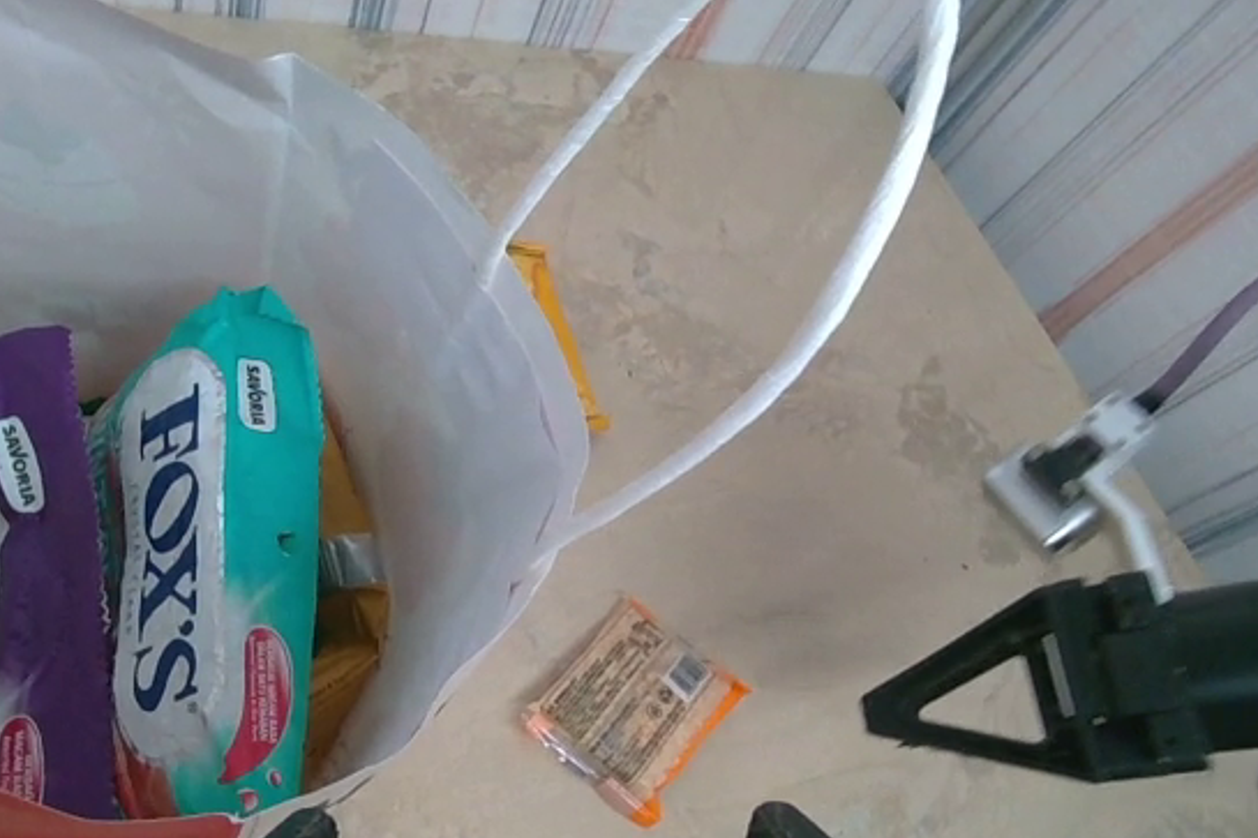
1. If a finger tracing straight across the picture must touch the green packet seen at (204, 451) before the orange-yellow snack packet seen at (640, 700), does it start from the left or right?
left
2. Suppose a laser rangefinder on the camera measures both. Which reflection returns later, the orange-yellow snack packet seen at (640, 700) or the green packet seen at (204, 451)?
the orange-yellow snack packet
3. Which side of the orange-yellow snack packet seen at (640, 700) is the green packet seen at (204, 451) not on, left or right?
right
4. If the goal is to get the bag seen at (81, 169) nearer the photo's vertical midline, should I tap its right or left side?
left
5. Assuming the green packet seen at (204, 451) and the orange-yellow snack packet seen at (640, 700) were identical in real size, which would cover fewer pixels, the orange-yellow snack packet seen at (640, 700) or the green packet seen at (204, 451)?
the orange-yellow snack packet
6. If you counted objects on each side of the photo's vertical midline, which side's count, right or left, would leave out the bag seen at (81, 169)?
right
